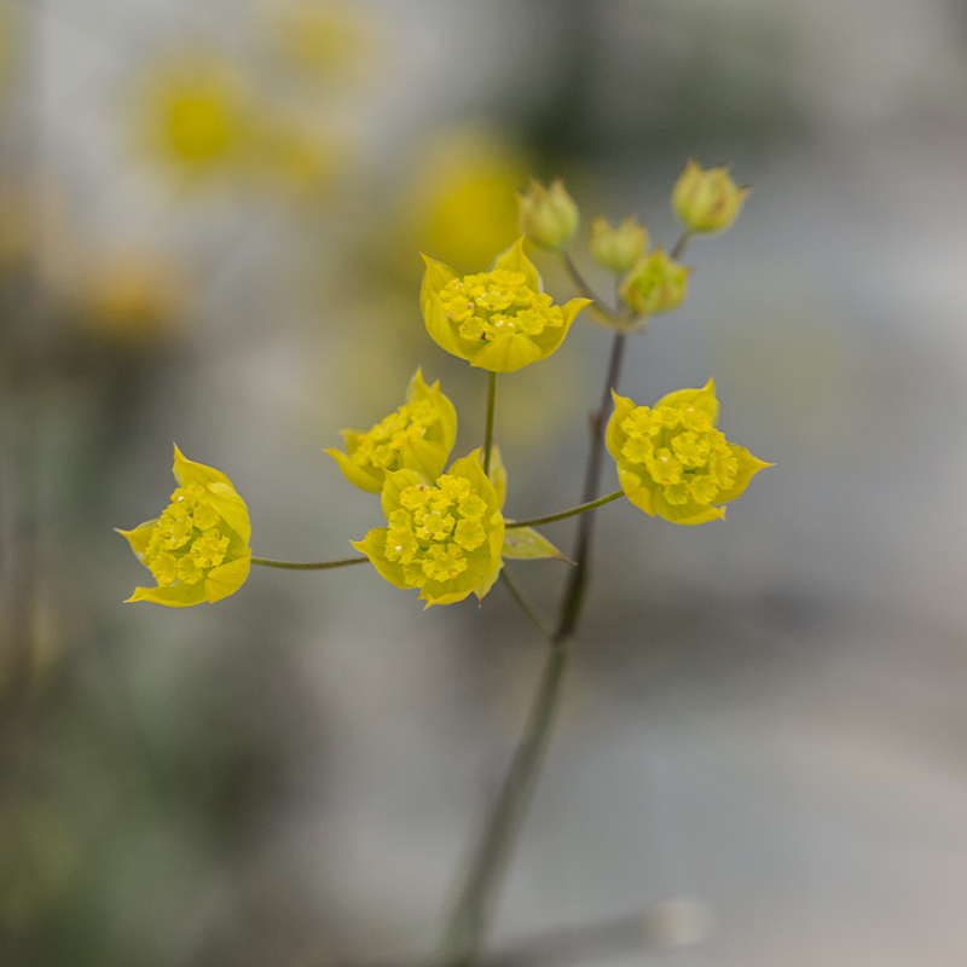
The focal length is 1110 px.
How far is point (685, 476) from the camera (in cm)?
7.6
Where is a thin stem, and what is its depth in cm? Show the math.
Location: (588, 497)
Endpoints: (563, 640), (619, 333)
Size in pixels = sqrt((619 - 563)^2 + (640 - 333)^2) = 312 px
Real size ≈ 2.4 cm
Distance from the camera = focal length * real size / size in pixels = 1110 * 2.4 / 312 = 8.5 cm
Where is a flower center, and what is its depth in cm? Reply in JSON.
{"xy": [498, 306], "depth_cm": 7.7}
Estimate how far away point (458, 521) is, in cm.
7.4
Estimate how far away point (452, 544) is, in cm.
7.4
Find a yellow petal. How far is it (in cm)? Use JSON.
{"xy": [172, 595], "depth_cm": 7.7}
